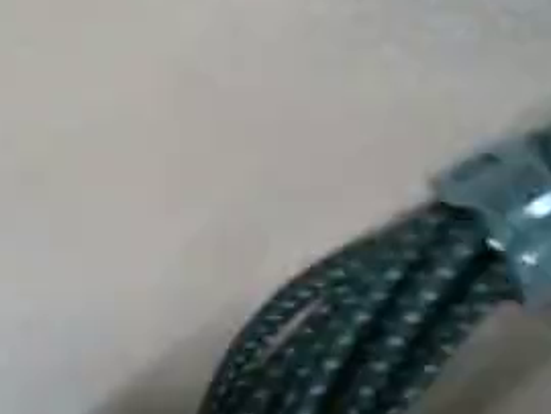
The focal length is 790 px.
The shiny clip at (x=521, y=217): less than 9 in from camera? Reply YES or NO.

YES.

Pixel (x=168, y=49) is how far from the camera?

About 5.4 in.

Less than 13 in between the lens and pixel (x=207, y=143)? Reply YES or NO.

YES.

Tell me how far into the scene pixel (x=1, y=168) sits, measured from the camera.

About 5.5 in.

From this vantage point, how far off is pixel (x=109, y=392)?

About 5.5 in.

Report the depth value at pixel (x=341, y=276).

About 5.2 in.

